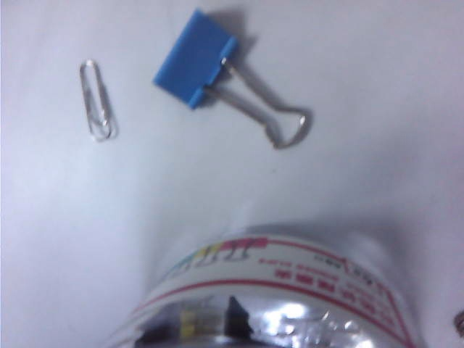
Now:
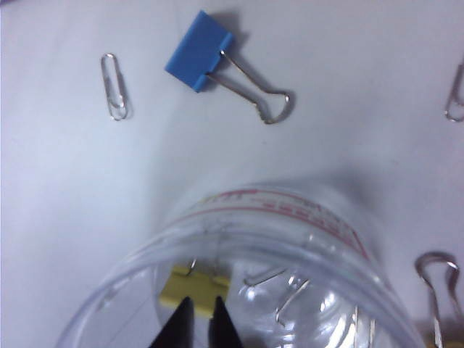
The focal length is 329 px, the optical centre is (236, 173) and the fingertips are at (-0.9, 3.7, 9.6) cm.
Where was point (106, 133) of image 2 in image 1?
[87, 156]
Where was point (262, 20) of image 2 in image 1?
[271, 22]
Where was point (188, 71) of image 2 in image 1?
[182, 84]
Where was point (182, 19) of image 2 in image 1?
[177, 21]
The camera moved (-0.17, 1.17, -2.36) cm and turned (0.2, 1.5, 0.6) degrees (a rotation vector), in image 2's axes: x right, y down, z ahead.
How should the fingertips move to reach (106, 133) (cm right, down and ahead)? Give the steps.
Same point in image 1: (87, 156)
Lens distortion: small
Corrected for the turn = (87, 156) rotated by (-0.2, -1.5, -0.6) degrees = (76, 159)
Shift in x = 76 - 106 = -30 px
Pixels from centre = 76 - 236 = -160 px
Depth = (focal length * move right - pixels from centre * move ahead) / shift = (329 * (-0.17) - (-160) * (-2.36)) / (-30) = (-55.93 - 377.6) / (-30) = -433.53 / (-30) = 14.5 cm
Right of the camera = (x - centre x) * depth / focal length = (106 - 236) * 14.5 / 329 = -5.7 cm
Down from the camera = (y - centre y) * depth / focal length = (133 - 173) * 14.5 / 329 = -1.8 cm
From the fingertips = (right, down, depth) - fingertips = (-5.7, -1.8, 14.5) - (-0.9, 3.7, 9.6) = (-4.8, -5.5, 4.9) cm
Is that point where the fingertips would close? no
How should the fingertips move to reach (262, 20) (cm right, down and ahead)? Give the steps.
Same point in image 1: (271, 22)
Lens distortion: small
Corrected for the turn = (271, 22) rotated by (-0.2, -1.5, -0.6) degrees = (261, 23)
Shift in y = 23 - 20 = 3 px, too small to triangulate
Depth ~ 12.6 cm
Right of the camera = (x - centre x) * depth / focal length = (262 - 236) * 12.6 / 329 = 1.0 cm
Down from the camera = (y - centre y) * depth / focal length = (20 - 173) * 12.6 / 329 = -5.9 cm
From the fingertips = (right, down, depth) - fingertips = (1.0, -5.9, 12.6) - (-0.9, 3.7, 9.6) = (1.9, -9.6, 3.0) cm
Is that point where the fingertips would close? no
